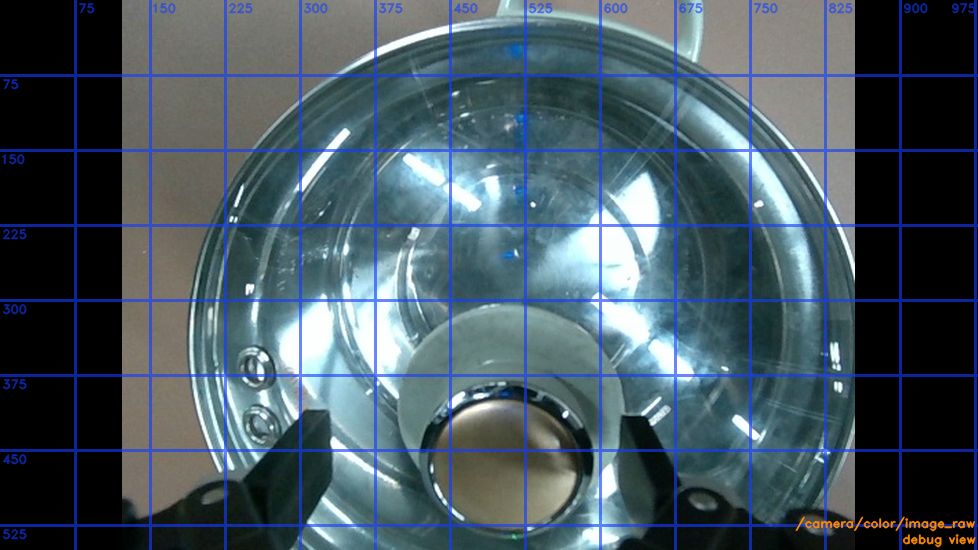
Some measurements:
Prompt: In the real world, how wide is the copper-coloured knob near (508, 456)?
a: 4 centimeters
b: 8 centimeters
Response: a

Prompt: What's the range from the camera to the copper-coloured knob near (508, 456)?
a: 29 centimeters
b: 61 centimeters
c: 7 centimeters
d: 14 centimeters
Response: d

